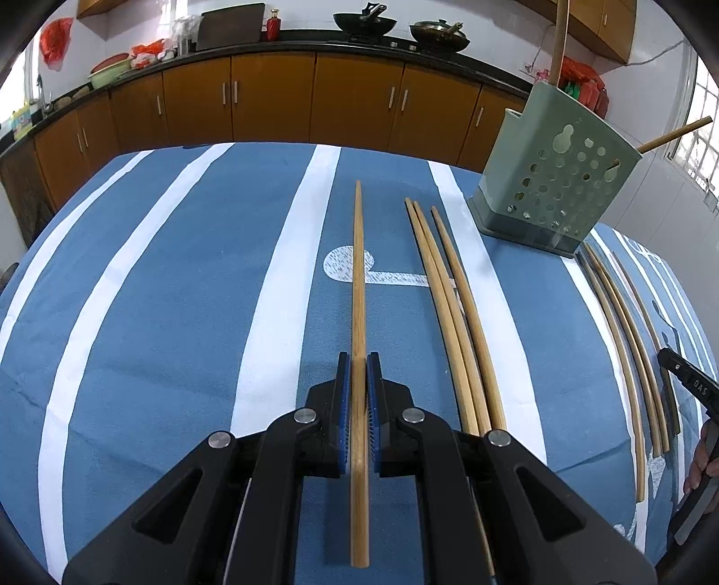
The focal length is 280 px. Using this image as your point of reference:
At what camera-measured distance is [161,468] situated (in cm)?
8.2

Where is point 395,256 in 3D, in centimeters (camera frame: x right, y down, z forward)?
(2.5, -2.4, 18.9)

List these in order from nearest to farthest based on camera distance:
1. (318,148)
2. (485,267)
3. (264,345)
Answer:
(264,345)
(485,267)
(318,148)

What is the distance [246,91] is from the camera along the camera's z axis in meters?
0.938

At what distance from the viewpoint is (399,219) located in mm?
218

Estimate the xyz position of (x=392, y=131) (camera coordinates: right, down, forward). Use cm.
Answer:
(16.5, -76.9, 116.4)

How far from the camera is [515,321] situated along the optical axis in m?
0.168

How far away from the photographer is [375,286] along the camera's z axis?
0.168 meters

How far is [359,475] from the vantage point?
9.6cm

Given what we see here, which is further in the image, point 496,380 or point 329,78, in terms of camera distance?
point 329,78

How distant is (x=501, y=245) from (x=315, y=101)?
119.3 centimetres

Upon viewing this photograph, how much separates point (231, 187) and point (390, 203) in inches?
5.67

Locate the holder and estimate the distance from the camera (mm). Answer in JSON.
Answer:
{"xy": [557, 179], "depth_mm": 173}

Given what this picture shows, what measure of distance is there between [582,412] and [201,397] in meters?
0.224

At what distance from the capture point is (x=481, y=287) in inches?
7.21

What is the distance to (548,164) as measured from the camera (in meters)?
0.164

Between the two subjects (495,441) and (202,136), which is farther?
(202,136)

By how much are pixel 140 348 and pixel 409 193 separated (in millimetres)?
247
